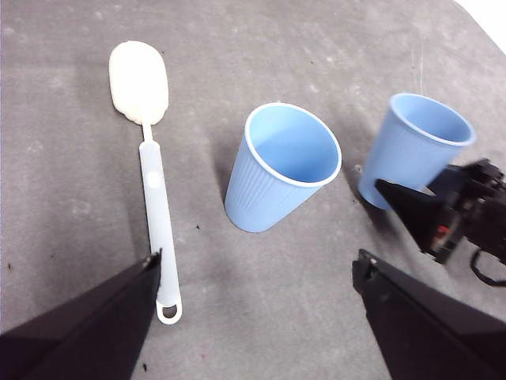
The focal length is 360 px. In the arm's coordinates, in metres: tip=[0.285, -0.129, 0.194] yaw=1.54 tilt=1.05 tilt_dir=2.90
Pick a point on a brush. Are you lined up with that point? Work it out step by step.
Brush: at (152, 185)
Where the gripper would land if it went straight down: (177, 367)
Offset right in the image ≈ -0.045 m
Offset up in the image ≈ 0.139 m
Image right, in the arm's axes = (cos(yaw), sin(yaw)) = (cos(1.54), sin(1.54)) = (0.031, 1.000)
Image up, in the arm's axes = (-sin(yaw), cos(yaw)) = (-1.000, 0.031)
Move = offset right × image right + offset up × image up = -0.045 × (0.031, 1.000) + 0.139 × (-1.000, 0.031) = (-0.140, -0.041) m
Target = tip + move = (0.285, -0.129) + (-0.140, -0.041) = (0.145, -0.170) m
Distance to move = √((-0.140)² + (-0.041)²) = 0.146 m
Lined up (within 0.02 m)? 0.146 ≥ 0.02, so no
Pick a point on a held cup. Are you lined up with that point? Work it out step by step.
Held cup: at (414, 146)
Where the gripper would land if it went straight down: (177, 367)
Offset right in the image ≈ 0.172 m
Offset up in the image ≈ 0.170 m
Image right, in the arm's axes = (cos(yaw), sin(yaw)) = (cos(1.54), sin(1.54)) = (0.031, 1.000)
Image up, in the arm's axes = (-sin(yaw), cos(yaw)) = (-1.000, 0.031)
Move = offset right × image right + offset up × image up = 0.172 × (0.031, 1.000) + 0.170 × (-1.000, 0.031) = (-0.165, 0.177) m
Target = tip + move = (0.285, -0.129) + (-0.165, 0.177) = (0.120, 0.048) m
Distance to move = √((-0.165)² + 0.177²) = 0.242 m
Lined up (within 0.02 m)? 0.242 ≥ 0.02, so no
